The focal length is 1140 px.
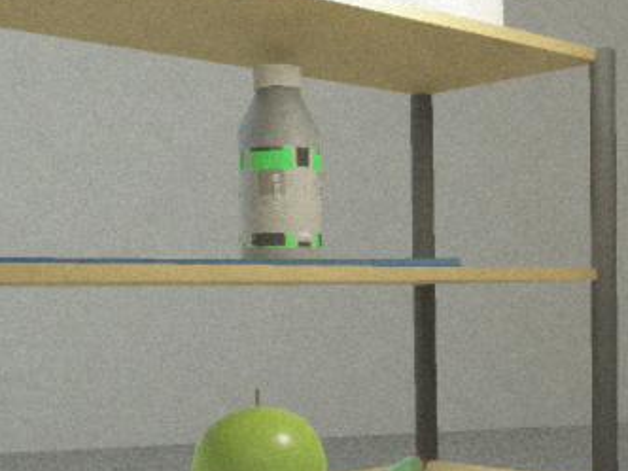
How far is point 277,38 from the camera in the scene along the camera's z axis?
0.682 m

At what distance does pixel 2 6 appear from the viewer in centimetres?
61.2

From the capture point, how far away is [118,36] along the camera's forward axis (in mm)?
679

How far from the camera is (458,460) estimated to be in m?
2.795

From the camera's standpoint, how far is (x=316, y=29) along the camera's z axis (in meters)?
0.658

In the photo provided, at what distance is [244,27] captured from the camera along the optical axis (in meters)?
0.654
